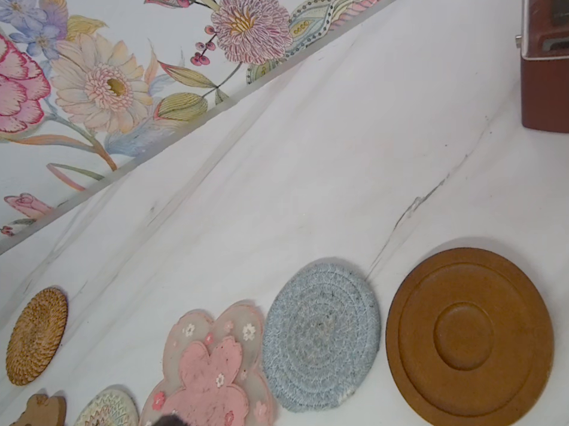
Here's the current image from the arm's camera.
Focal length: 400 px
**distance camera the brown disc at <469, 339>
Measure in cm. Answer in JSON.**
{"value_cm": 23.9}

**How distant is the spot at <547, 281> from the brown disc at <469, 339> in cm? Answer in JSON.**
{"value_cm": 6.1}

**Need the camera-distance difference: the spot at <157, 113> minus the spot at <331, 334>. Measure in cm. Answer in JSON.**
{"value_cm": 27.1}

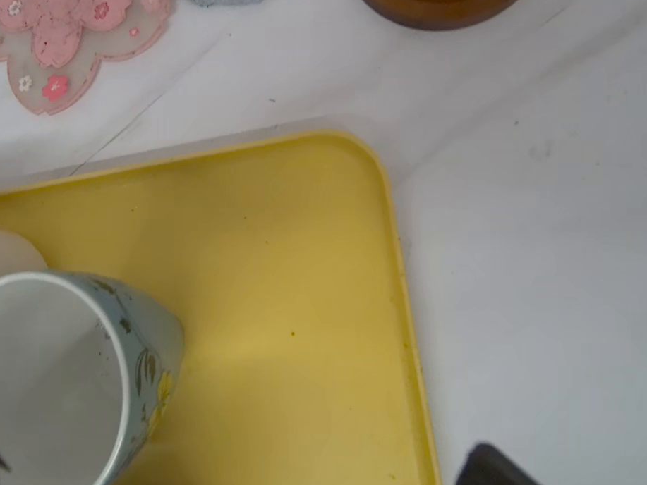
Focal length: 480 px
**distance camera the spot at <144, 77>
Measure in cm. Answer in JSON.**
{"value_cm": 26.7}

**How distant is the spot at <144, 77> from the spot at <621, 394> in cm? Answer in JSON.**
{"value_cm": 28.6}

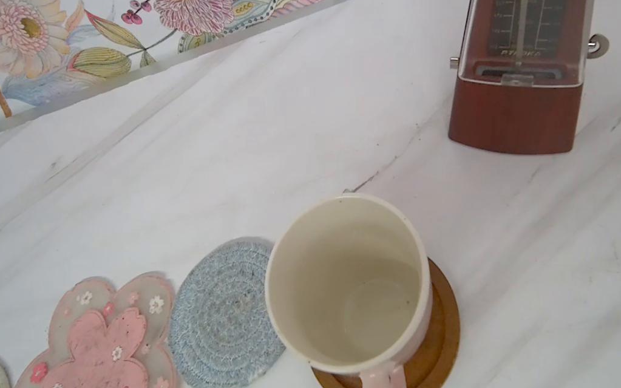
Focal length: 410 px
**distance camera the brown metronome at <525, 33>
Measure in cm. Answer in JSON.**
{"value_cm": 23.8}

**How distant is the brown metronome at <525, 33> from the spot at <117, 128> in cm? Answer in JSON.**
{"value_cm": 41.1}

